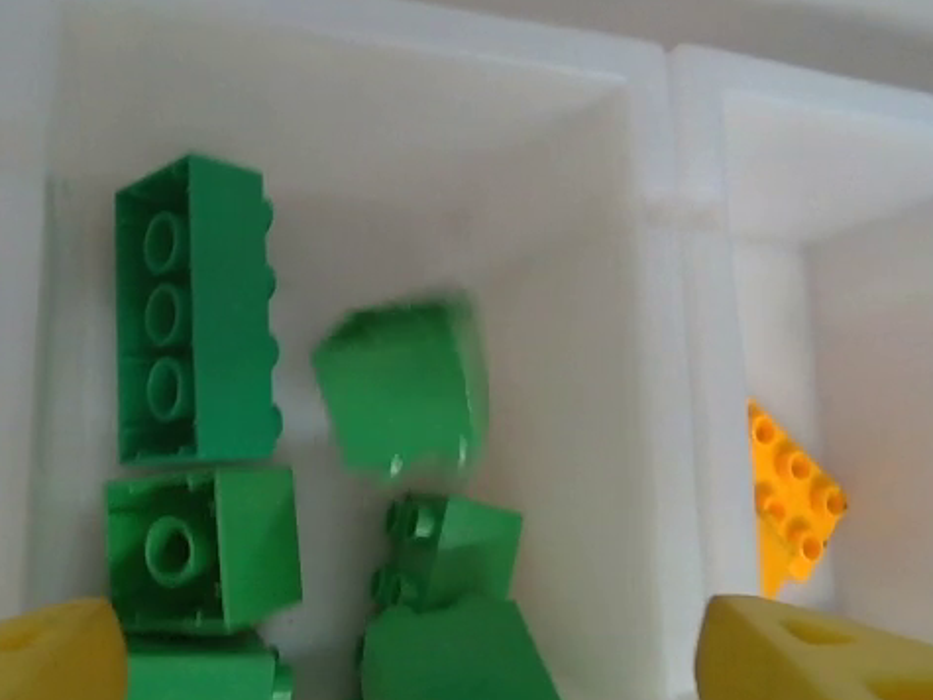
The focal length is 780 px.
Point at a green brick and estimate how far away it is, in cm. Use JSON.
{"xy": [195, 284], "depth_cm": 15.6}
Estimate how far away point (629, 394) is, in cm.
14.1
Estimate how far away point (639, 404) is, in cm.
13.9
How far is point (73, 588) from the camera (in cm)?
17.3
